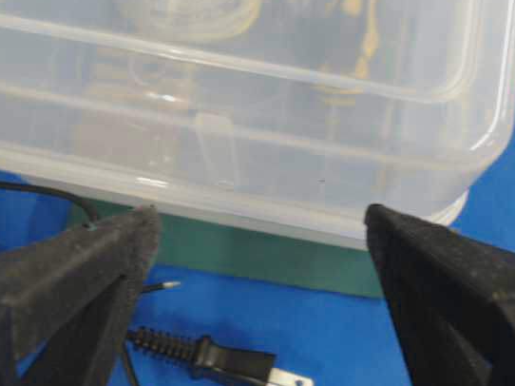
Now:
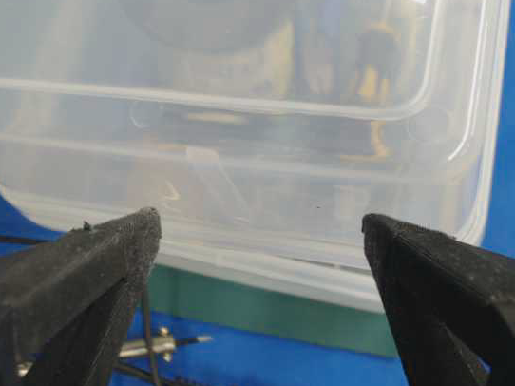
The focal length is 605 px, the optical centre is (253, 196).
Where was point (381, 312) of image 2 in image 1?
[364, 249]
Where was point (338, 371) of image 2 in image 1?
[318, 314]
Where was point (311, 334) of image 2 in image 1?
[288, 275]
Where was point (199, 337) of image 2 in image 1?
[166, 284]
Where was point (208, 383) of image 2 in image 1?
[176, 332]
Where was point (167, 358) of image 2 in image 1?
hidden
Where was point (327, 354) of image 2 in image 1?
[306, 296]
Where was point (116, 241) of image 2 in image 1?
on the gripper
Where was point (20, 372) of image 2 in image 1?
on the gripper
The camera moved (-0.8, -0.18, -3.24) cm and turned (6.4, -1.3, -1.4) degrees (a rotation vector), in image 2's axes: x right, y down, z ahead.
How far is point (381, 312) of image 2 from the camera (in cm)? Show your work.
Match in image 1: (364, 249)
Lens distortion: small
Without the rotation = (364, 249) rotated by (-6.4, 1.3, 1.4) degrees = (378, 321)
Shift in y = 321 - 312 = 9 px, too small to triangulate
Estimated depth ~ 29.8 cm
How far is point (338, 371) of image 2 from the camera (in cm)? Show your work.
Match in image 1: (318, 314)
Lens distortion: small
Without the rotation = (318, 314) rotated by (-6.4, 1.3, 1.4) degrees = (330, 388)
Shift in y = 388 - 371 = 17 px
Pixels from centre = 388 - 196 = 192 px
Depth = (focal length * move down - pixels from centre * move ahead) / shift = (605 * (-0.18) - 192 * (-3.24)) / 17 = (-108.9 - (-622.08)) / 17 = 513.18 / 17 = 30.2 cm
